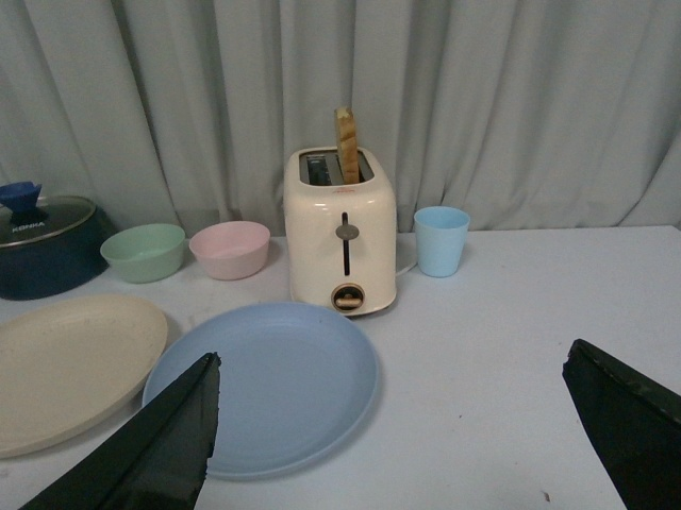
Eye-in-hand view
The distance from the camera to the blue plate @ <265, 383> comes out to 17.3 in.
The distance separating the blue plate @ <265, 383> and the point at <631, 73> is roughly 25.0 in.
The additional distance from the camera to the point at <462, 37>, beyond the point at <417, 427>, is 6.0 in.
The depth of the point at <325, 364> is 18.0 in.
